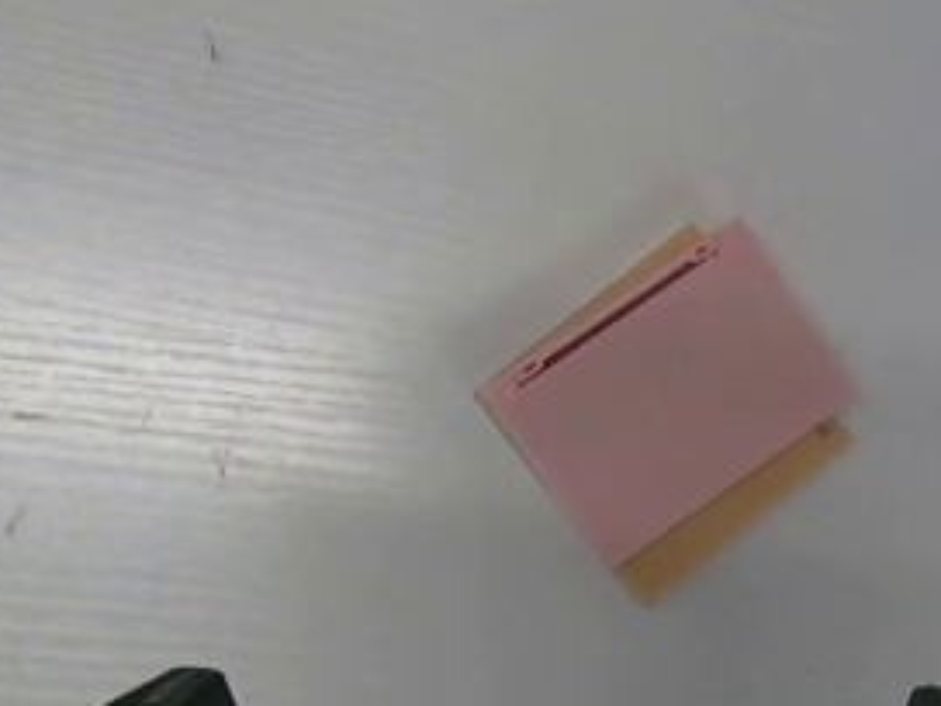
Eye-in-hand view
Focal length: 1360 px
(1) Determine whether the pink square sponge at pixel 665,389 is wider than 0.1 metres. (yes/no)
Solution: No.
